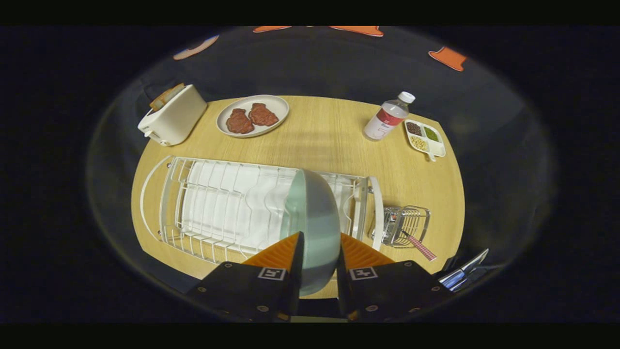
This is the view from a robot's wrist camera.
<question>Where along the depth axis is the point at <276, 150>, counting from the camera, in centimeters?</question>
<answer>roughly 34.7 centimeters</answer>
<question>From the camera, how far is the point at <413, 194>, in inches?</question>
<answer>roughly 13.9 inches</answer>
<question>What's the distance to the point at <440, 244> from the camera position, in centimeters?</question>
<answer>roughly 31.6 centimeters</answer>
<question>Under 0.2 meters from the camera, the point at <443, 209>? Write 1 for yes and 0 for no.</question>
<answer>0</answer>
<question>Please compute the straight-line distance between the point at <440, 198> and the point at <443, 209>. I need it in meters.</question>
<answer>roughly 0.039 meters</answer>
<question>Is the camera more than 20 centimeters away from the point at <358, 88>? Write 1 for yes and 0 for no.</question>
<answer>1</answer>
